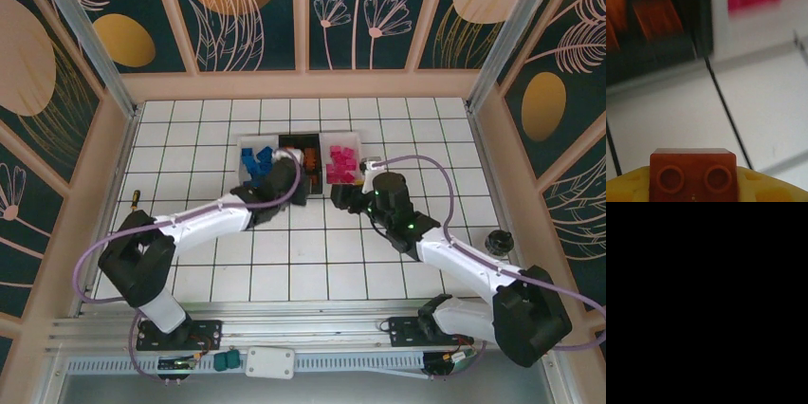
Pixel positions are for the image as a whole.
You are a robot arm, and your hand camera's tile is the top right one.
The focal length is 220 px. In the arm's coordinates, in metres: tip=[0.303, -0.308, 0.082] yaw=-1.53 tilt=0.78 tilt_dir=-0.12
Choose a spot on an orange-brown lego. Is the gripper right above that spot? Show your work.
Orange-brown lego: pixel (692, 187)
Going straight down, the gripper lands at: (687, 178)
Offset right in the image ≈ -0.002 m
Offset up in the image ≈ -0.002 m
Image right, in the arm's axes = (cos(yaw), sin(yaw)) = (cos(-1.53), sin(-1.53)) = (0.041, -0.999)
Image up, in the arm's axes = (-sin(yaw), cos(yaw)) = (0.999, 0.041)
Move = offset right × image right + offset up × image up = -0.002 × (0.041, -0.999) + (-0.002) × (0.999, 0.041) = (-0.002, 0.002) m
Goal = tip + move = (0.303, -0.308) + (-0.002, 0.002) = (0.301, -0.306) m
Length of the move = √((-0.002)² + 0.002²) = 0.003 m
Lined up (within 0.02 m)? 0.003 < 0.02, so yes
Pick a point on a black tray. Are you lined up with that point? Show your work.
Black tray: pixel (636, 59)
Going straight down, the gripper lands at: (687, 178)
Offset right in the image ≈ -0.029 m
Offset up in the image ≈ 0.075 m
Image right, in the arm's axes = (cos(yaw), sin(yaw)) = (cos(-1.53), sin(-1.53)) = (0.041, -0.999)
Image up, in the arm's axes = (-sin(yaw), cos(yaw)) = (0.999, 0.041)
Move = offset right × image right + offset up × image up = -0.029 × (0.041, -0.999) + 0.075 × (0.999, 0.041) = (0.074, 0.032) m
Goal = tip + move = (0.303, -0.308) + (0.074, 0.032) = (0.377, -0.276) m
Length of the move = √(0.074² + 0.032²) = 0.081 m
Lined up (within 0.02 m)? 0.081 ≥ 0.02, so no
